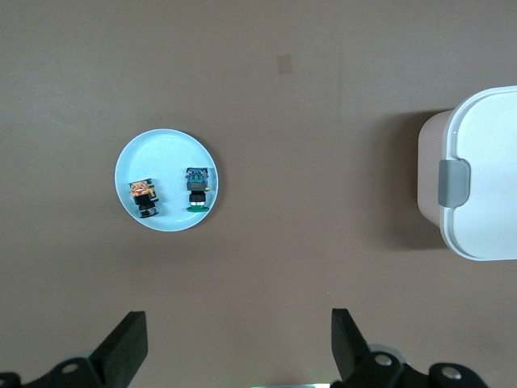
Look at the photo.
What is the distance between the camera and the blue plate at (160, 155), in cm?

56.2 cm from the camera.

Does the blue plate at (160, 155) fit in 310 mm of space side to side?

Yes

